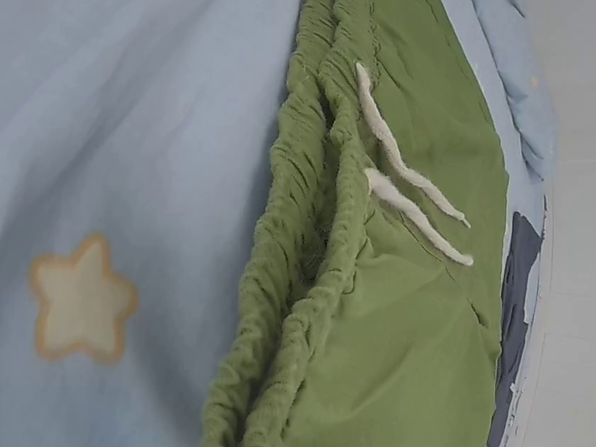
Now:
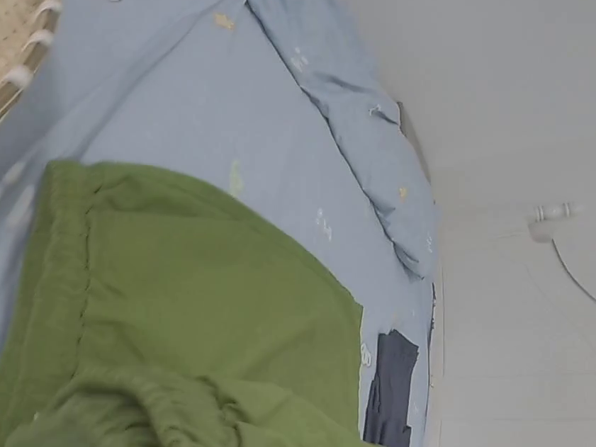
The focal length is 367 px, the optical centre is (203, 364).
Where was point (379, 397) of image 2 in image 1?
[511, 277]
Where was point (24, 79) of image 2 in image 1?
moved
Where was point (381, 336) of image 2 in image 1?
[516, 215]
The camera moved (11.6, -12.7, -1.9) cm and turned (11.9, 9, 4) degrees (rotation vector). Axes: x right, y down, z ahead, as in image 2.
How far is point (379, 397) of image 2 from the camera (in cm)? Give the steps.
Match in image 1: (511, 277)
Lens distortion: too large to triangulate
Depth by eye ≈ 61.5 cm
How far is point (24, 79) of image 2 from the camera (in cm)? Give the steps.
Match in image 1: it moved, so can't triangulate
Depth by eye ≈ 11.6 cm
